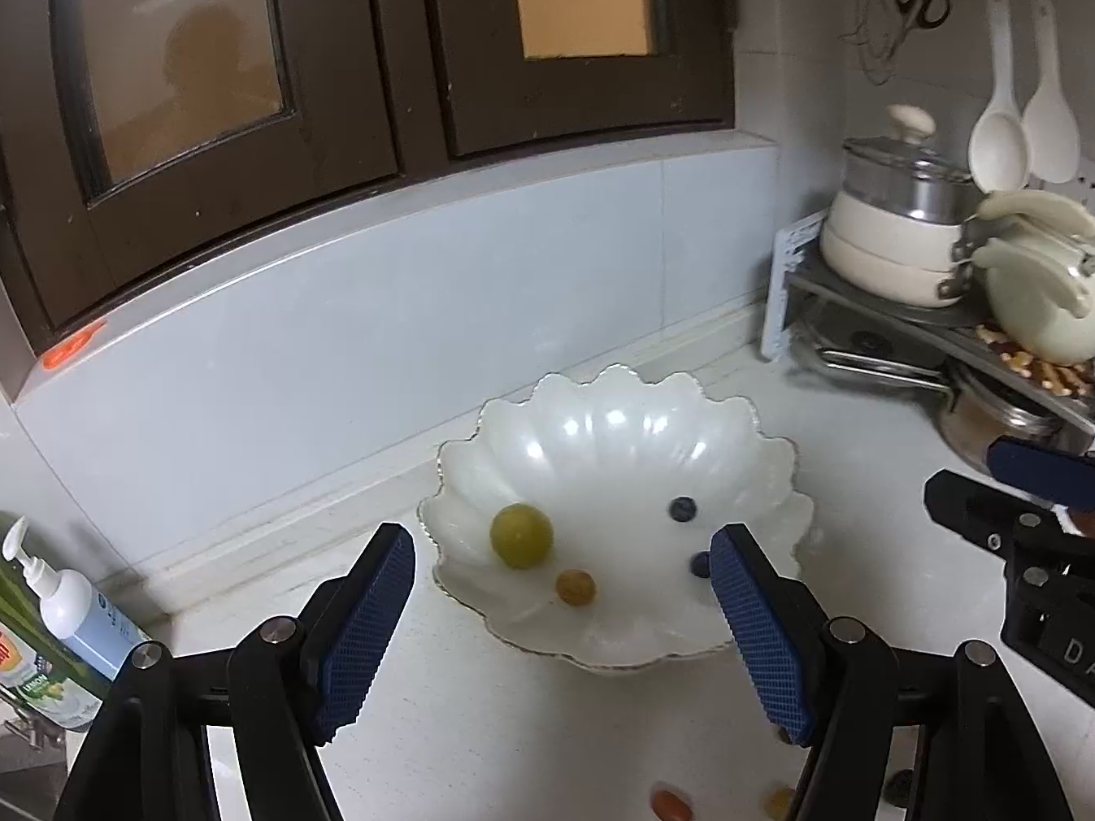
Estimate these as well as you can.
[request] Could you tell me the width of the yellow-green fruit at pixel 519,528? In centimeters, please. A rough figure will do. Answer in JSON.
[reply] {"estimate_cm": 5}
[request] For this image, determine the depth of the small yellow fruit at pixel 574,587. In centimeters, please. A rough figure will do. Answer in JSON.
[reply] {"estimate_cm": 33}
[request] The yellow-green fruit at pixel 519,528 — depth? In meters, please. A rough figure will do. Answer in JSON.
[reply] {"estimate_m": 0.35}
